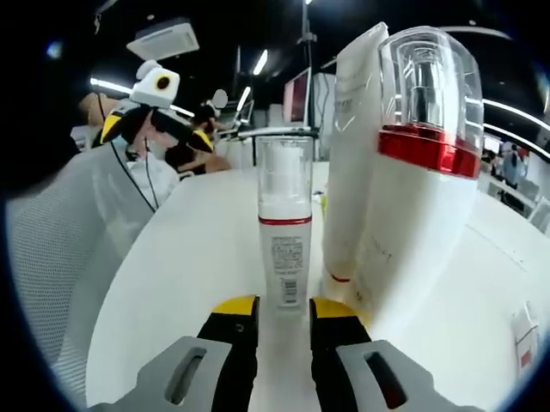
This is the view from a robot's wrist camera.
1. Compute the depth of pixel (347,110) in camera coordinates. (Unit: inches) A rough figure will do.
approx. 3 inches
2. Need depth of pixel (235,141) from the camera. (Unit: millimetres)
approx. 1641 millimetres
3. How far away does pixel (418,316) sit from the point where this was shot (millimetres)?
approx. 105 millimetres
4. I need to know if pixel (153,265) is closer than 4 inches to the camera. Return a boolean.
false
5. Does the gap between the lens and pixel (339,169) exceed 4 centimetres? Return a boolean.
true
